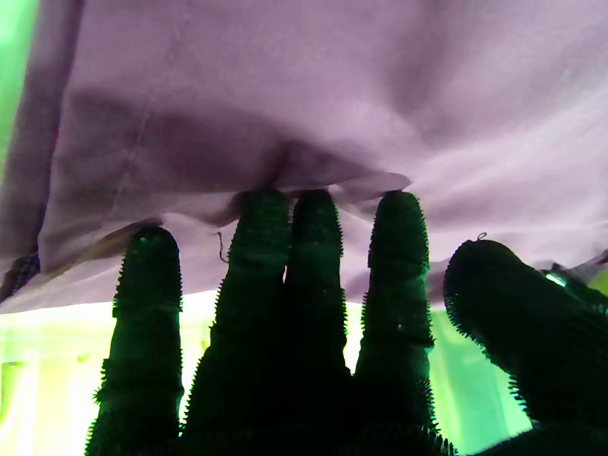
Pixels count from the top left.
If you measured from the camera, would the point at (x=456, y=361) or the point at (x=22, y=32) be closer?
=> The point at (x=22, y=32)
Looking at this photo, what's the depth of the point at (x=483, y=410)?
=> 33.5 inches
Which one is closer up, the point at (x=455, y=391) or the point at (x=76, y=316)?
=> The point at (x=76, y=316)
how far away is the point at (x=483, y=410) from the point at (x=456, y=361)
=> 5.5 inches
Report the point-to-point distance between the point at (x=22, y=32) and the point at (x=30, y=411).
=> 21.4 inches
